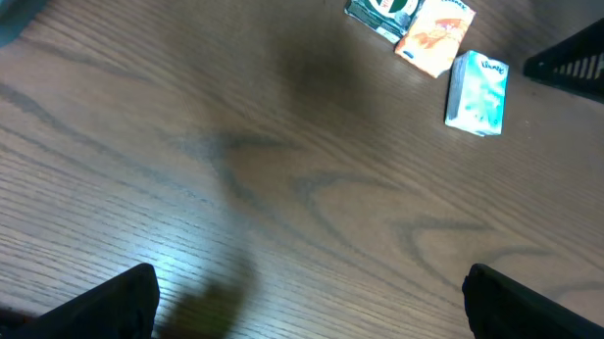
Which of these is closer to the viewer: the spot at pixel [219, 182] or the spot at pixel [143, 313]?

The spot at pixel [143, 313].

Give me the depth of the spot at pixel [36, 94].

0.243 m.

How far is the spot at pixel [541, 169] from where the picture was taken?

0.354 m.

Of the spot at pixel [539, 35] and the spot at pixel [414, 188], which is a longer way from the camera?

The spot at pixel [539, 35].

